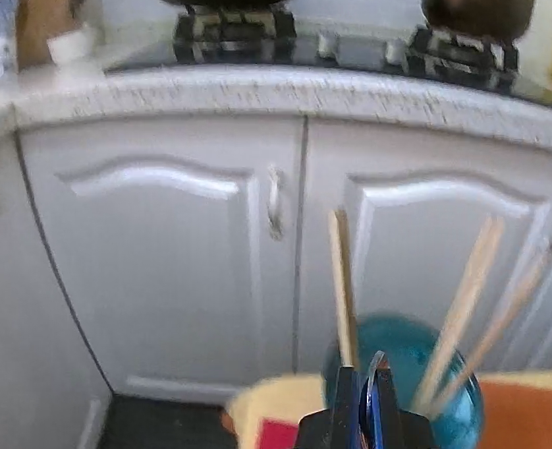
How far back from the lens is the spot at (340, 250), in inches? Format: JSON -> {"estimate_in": 10}
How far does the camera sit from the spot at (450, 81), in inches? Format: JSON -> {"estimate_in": 20}
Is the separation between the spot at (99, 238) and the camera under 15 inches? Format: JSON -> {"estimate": false}
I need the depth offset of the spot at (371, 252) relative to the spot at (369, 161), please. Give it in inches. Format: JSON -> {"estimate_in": 3}
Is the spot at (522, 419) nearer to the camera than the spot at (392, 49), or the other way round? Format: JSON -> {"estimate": "spot at (522, 419)"}
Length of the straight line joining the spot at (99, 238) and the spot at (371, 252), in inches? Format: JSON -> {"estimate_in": 17}
